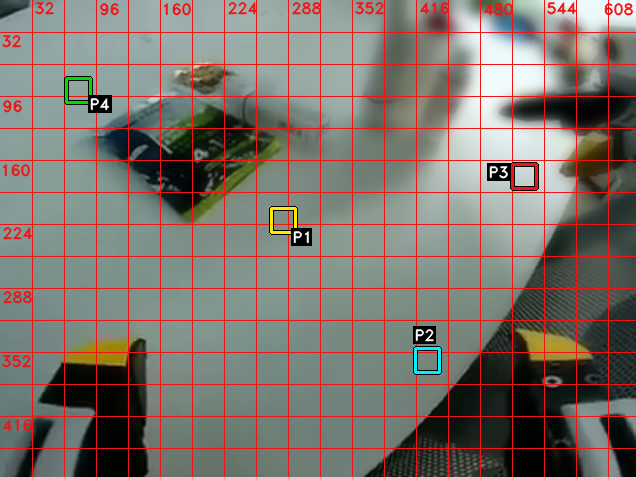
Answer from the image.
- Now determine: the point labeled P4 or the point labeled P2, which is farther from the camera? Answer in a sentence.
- The point labeled P4 is the more distant one.
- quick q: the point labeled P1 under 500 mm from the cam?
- Yes.
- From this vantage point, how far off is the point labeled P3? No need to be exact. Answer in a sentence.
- Its depth is about 354 mm.
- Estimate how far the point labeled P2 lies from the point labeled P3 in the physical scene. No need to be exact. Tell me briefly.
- Estimated: 279 mm.
